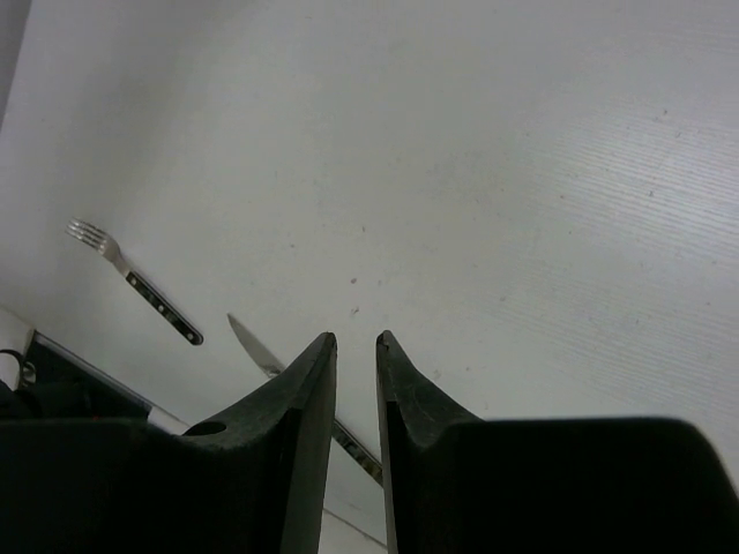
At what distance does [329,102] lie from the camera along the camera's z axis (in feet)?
1.363

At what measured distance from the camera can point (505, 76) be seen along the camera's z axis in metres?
0.361

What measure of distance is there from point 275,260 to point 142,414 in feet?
0.772

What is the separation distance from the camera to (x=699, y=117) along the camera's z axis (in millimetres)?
316

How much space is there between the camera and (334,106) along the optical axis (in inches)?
16.28

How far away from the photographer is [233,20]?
45.5 centimetres

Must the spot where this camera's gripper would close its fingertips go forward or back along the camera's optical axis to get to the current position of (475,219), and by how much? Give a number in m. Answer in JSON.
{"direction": "forward", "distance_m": 0.220}

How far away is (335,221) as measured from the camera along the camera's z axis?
1.358 feet

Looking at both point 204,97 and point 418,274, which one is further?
point 204,97

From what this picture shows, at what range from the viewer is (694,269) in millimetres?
317

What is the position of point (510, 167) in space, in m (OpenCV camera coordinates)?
(0.110, -0.089, 0.359)

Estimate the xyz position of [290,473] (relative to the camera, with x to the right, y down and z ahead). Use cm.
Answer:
(-1.2, 2.8, 6.7)

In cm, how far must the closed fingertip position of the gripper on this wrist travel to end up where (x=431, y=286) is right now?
24.0

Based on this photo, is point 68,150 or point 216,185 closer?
point 216,185

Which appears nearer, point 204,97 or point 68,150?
point 204,97

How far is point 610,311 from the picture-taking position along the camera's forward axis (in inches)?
13.20

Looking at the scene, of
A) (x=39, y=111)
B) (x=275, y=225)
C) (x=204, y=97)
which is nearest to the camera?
(x=275, y=225)

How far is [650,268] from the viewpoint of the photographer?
1.070 feet

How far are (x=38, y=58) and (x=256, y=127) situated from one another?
343 millimetres

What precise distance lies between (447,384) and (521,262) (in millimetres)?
116

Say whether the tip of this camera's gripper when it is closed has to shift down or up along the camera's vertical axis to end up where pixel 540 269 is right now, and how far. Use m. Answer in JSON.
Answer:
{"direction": "up", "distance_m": 0.028}

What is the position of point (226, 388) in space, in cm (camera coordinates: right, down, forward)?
(-14.5, 10.8, 45.6)

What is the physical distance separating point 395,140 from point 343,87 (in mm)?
73

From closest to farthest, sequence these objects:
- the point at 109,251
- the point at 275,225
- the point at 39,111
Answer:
the point at 275,225
the point at 109,251
the point at 39,111

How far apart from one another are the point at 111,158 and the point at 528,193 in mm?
451

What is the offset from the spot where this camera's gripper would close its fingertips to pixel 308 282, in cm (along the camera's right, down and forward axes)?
(-5.3, -1.8, 27.5)

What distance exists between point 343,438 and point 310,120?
292mm
